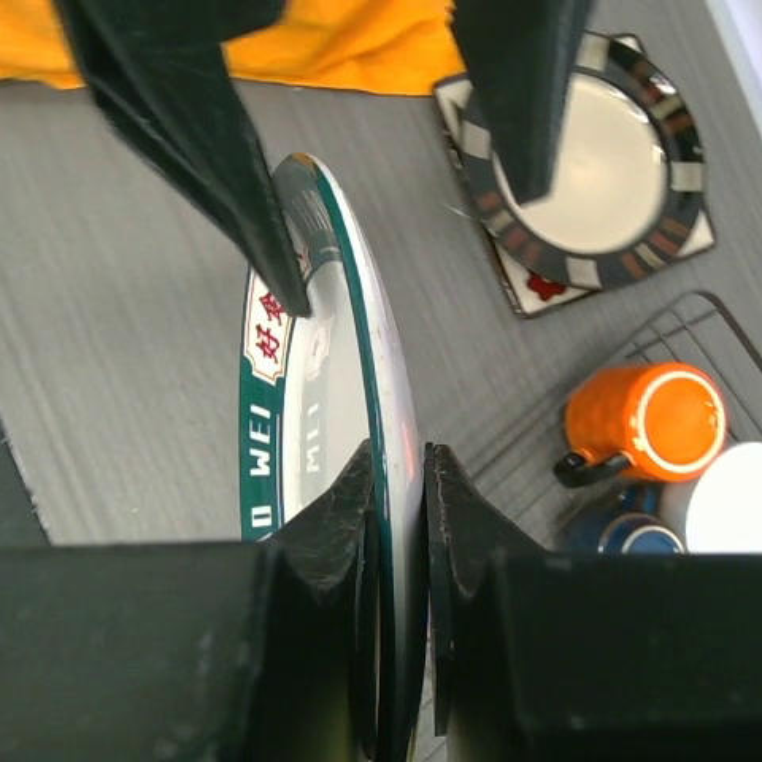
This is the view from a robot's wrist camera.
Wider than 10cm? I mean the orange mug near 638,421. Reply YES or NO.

NO

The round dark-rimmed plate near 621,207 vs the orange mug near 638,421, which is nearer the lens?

Pretty sure it's the orange mug.

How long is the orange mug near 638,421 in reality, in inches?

4.5in, roughly.

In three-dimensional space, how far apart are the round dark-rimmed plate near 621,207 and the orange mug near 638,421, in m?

That's roughly 0.207m.

